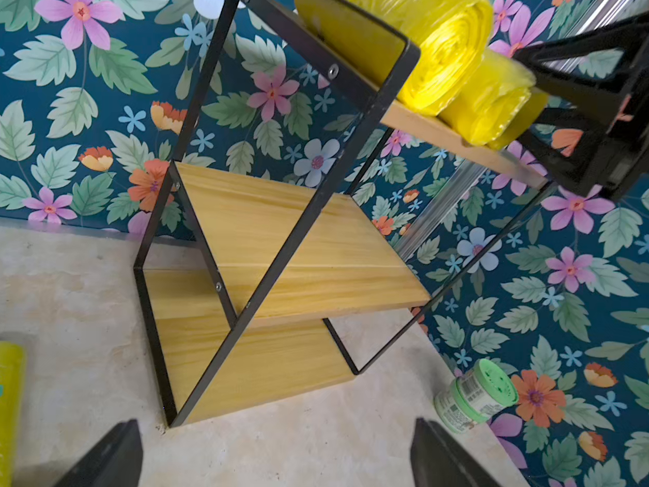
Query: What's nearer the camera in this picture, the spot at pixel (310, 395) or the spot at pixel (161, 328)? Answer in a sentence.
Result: Of the spot at pixel (310, 395) and the spot at pixel (161, 328), the one in front from the camera's view is the spot at pixel (161, 328).
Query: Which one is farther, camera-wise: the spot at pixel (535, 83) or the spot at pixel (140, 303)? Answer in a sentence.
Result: Depth comparison of the spot at pixel (535, 83) and the spot at pixel (140, 303): the farther is the spot at pixel (140, 303).
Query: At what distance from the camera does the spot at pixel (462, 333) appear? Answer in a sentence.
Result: Measured from the camera, the spot at pixel (462, 333) is 79.5 centimetres away.
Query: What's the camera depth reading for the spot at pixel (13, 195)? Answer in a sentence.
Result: The spot at pixel (13, 195) appears at a camera distance of 39.8 centimetres.
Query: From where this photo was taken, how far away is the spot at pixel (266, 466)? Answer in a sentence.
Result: The spot at pixel (266, 466) appears at a camera distance of 37.3 centimetres.
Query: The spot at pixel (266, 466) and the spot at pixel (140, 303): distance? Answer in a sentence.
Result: The segment joining the spot at pixel (266, 466) and the spot at pixel (140, 303) has a length of 23.6 centimetres.
